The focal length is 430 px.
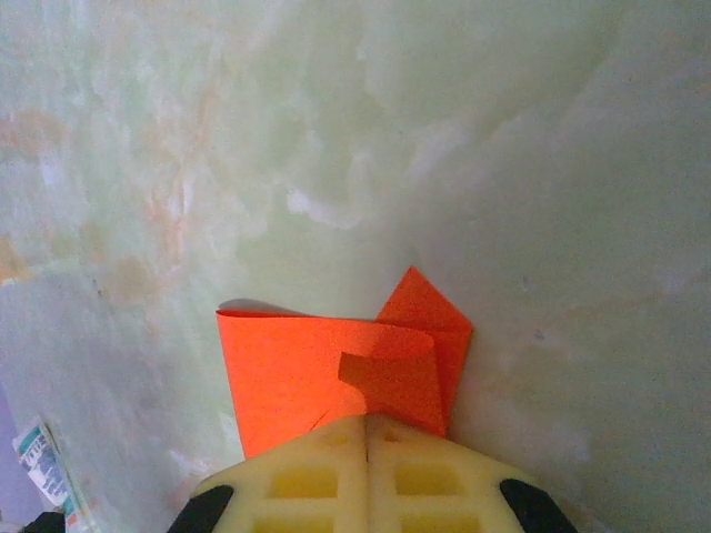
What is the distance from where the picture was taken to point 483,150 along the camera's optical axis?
0.064 metres

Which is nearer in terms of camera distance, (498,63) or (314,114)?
(498,63)

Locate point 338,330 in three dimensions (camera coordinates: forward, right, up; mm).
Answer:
(93, -4, -14)

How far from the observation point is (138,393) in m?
0.196

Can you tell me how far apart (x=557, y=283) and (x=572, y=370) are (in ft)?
0.044

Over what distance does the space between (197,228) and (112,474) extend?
0.225 m

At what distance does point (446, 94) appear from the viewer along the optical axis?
2.61 inches

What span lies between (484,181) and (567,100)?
0.050ft

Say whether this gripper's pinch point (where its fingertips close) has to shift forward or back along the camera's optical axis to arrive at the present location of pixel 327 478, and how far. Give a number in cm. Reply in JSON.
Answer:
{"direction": "back", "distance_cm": 2.1}

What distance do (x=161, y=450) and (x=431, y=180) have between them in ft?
0.607

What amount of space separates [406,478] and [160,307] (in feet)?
0.385

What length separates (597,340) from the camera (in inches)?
2.37

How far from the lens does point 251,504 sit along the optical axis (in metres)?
0.060

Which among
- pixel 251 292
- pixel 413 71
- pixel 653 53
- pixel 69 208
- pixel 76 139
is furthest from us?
pixel 69 208

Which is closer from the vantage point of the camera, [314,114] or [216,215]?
[314,114]

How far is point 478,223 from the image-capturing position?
6.8cm

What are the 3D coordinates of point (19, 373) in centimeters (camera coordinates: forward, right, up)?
(42.3, -33.5, -10.5)

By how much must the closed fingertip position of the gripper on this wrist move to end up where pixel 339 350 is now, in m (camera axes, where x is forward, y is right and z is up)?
(0.001, -0.006, 0.018)

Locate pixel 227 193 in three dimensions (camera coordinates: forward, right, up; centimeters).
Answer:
(11.1, -3.4, 1.9)

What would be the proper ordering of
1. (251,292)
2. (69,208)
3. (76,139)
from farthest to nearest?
(69,208) → (76,139) → (251,292)

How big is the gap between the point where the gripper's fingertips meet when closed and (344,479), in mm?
27

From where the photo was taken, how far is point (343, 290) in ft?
0.299

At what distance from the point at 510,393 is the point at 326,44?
0.070 m

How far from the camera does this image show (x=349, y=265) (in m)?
0.089

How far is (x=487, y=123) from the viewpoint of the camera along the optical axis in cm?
6.3

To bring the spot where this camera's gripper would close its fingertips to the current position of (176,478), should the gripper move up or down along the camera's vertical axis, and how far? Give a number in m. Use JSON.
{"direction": "down", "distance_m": 0.057}
